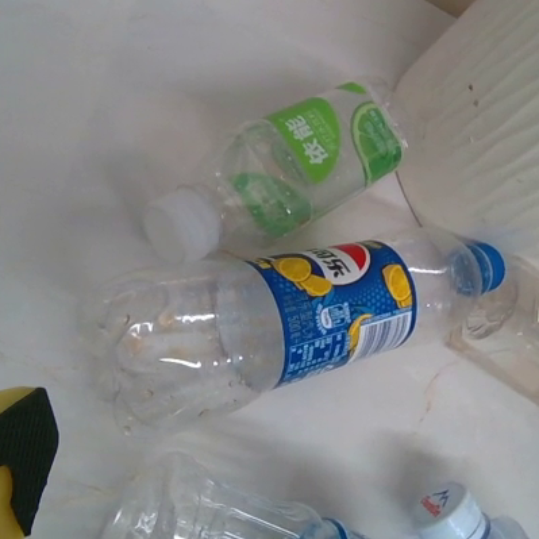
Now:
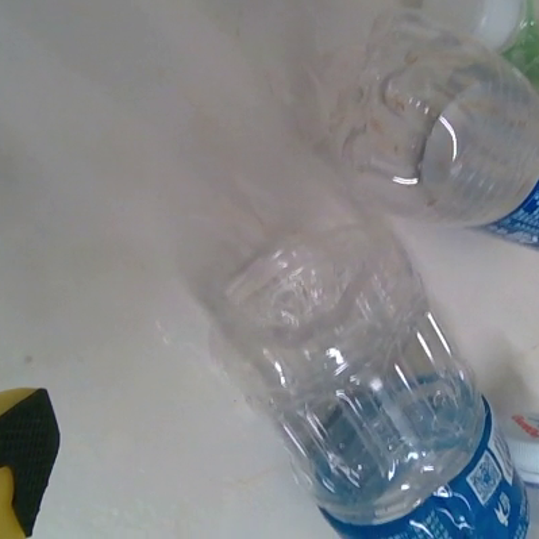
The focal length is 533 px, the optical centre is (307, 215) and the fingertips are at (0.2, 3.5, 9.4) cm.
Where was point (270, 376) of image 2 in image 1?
out of view
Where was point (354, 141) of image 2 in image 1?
[119, 396]
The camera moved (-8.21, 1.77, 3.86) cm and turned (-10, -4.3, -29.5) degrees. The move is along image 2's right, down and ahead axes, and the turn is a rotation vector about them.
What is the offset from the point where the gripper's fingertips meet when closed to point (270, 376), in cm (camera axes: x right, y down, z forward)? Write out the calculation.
Match in image 1: out of view, so can't triangulate
Estimated depth ≈ 18.6 cm
Right of the camera = (x - centre x) · depth / focal length = (270 - 307) · 18.6 / 533 = -1.3 cm
Down from the camera = (y - centre y) · depth / focal length = (376 - 215) · 18.6 / 533 = 5.6 cm
From the fingertips = (right, down, depth) - fingertips = (-1.3, 5.6, 18.6) - (0.2, 3.5, 9.4) = (-1.5, 2.1, 9.2) cm
Would closing now pinch that exact spot? no
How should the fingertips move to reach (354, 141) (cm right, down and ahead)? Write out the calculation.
Match in image 1: (119, 396)
Lens distortion: small
Without the rotation = (119, 396) rotated by (10, 4.3, 29.5) degrees = (128, 199)
Disparity in x = 128 - 354 = -226 px
Pixels from centre = 128 - 307 = -179 px
Depth = (focal length · move right - pixels from centre · move ahead) / disparity = (533 · (-8.21) - (-179) · 3.86) / (-226) = (-4375.93 - (-690.94)) / (-226) = -3684.99 / (-226) = 16.3 cm
Right of the camera = (x - centre x) · depth / focal length = (354 - 307) · 16.3 / 533 = 1.4 cm
Down from the camera = (y - centre y) · depth / focal length = (141 - 215) · 16.3 / 533 = -2.3 cm
From the fingertips = (right, down, depth) - fingertips = (1.4, -2.3, 16.3) - (0.2, 3.5, 9.4) = (1.2, -5.8, 6.9) cm
Would closing now pinch that exact spot? no
